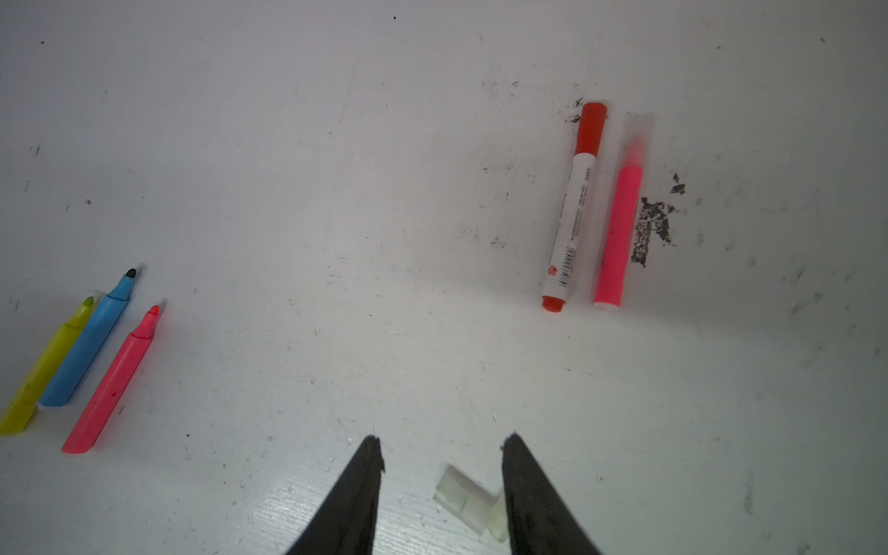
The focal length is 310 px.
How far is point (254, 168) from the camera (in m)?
0.28
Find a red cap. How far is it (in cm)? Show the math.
Position in the image: (593, 116)
Edges: (586, 152), (596, 102)
Span in the image = sqrt((596 - 586)^2 + (152 - 102)^2) = 51 px
True span ≈ 3.7 cm
Depth = focal length * true span / span in the image = 310 * 3.7 / 51 = 22.5 cm
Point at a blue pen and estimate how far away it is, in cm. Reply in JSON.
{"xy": [106, 315], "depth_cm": 26.2}
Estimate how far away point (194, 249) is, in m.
0.27
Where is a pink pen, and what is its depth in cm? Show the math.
Position in the image: (608, 292)
Edges: (605, 309), (635, 134)
Span in the image = sqrt((635 - 605)^2 + (309 - 134)^2) = 178 px
True span ≈ 12.7 cm
Depth = focal length * true span / span in the image = 310 * 12.7 / 178 = 22.1 cm
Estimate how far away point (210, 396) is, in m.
0.25
